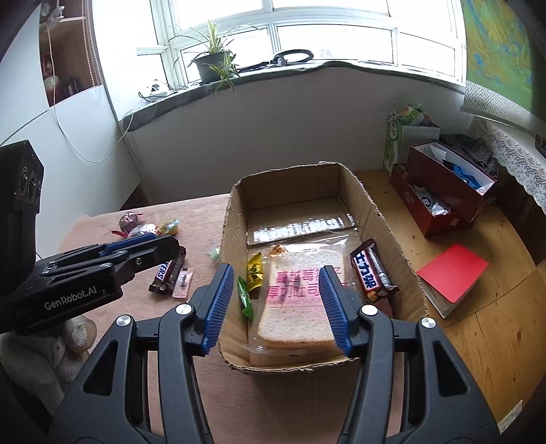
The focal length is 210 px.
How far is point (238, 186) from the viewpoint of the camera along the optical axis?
1.006 feet

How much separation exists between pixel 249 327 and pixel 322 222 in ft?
0.573

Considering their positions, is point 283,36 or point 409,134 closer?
point 409,134

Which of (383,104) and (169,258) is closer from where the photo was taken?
(169,258)

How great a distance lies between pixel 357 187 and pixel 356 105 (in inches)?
22.39

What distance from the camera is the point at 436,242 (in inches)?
19.47

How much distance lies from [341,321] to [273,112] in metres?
0.735

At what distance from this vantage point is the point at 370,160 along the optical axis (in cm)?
80.7

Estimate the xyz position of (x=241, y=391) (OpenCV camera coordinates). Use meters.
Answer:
(-0.031, 0.170, 0.150)

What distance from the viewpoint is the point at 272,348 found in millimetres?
159

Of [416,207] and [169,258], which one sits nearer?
[169,258]

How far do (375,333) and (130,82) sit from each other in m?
1.193

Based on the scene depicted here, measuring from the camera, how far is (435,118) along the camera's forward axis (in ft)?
2.081

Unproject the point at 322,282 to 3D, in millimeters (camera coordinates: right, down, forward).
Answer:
(27, 37, 110)

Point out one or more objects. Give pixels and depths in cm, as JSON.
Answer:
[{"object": "yellow packet", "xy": [255, 269], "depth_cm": 23.9}, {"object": "green packet", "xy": [246, 300], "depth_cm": 21.0}, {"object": "open box", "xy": [382, 234], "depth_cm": 20.6}]

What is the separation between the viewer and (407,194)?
0.610 metres

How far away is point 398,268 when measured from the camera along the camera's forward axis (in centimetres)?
17.3

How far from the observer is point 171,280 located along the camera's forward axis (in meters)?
0.256
